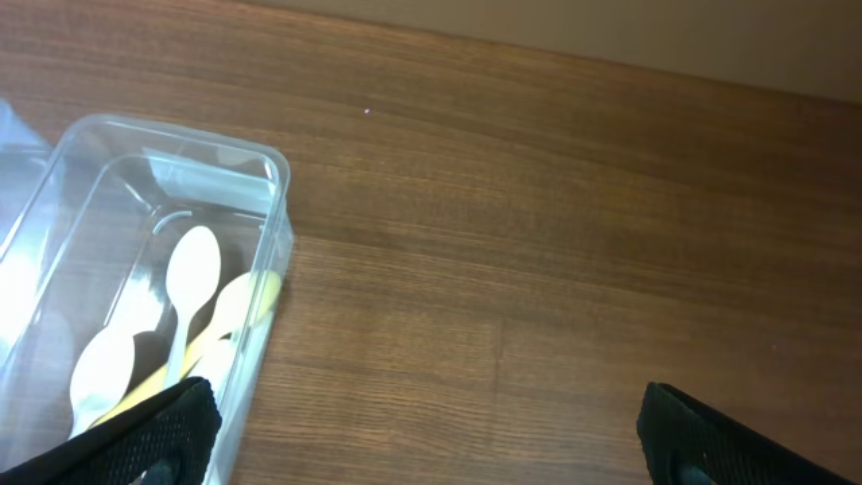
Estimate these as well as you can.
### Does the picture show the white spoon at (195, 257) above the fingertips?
yes

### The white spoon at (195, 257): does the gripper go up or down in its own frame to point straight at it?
down

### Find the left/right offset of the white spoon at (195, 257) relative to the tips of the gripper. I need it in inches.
left: 6.6

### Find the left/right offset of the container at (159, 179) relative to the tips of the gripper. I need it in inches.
left: 7.7

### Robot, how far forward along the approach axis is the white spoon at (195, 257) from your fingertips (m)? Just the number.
0.209

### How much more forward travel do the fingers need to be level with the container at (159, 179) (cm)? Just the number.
23.2

